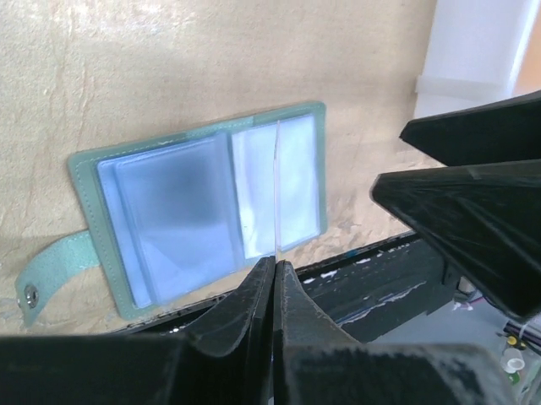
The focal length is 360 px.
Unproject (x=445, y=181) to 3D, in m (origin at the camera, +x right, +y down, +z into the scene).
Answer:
(0.069, -0.008, 0.139)

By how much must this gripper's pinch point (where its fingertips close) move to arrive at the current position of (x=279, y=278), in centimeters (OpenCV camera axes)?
(0.1, -0.1, -2.9)

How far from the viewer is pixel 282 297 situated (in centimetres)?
9.9

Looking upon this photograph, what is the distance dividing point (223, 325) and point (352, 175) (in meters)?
0.23

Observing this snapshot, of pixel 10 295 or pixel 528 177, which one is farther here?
pixel 10 295

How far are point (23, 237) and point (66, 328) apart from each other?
5.9cm

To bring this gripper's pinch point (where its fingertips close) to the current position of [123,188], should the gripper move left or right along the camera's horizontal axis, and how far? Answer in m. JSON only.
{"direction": "left", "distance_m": 0.077}

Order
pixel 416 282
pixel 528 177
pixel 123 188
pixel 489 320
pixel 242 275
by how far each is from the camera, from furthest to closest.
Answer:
pixel 489 320, pixel 416 282, pixel 242 275, pixel 123 188, pixel 528 177

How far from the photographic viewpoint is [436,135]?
0.20 metres

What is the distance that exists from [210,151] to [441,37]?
214 mm

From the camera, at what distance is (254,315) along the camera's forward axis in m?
0.09

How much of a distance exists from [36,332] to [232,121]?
154mm

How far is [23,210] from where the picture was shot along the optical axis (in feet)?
0.57

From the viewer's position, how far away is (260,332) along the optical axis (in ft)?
0.29

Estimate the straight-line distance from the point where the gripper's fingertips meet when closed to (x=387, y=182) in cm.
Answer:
6.0

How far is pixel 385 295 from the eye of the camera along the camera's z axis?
1.268ft

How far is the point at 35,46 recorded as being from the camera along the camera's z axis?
0.16 meters

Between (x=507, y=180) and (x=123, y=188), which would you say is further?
(x=123, y=188)

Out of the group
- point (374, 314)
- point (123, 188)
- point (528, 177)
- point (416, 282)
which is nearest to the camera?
point (528, 177)

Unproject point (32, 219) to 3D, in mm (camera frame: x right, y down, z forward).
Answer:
(-112, 8, 177)

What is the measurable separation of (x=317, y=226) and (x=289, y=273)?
17.2 centimetres

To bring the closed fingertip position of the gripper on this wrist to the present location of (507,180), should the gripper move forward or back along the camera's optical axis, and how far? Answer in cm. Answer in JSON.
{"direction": "back", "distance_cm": 2.3}

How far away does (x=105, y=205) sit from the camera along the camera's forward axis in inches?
7.50

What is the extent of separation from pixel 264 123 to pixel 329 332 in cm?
17.1

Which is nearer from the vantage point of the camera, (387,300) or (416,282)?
(387,300)

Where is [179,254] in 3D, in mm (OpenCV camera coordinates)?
(-55, 31, 223)

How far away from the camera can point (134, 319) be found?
22.7 cm
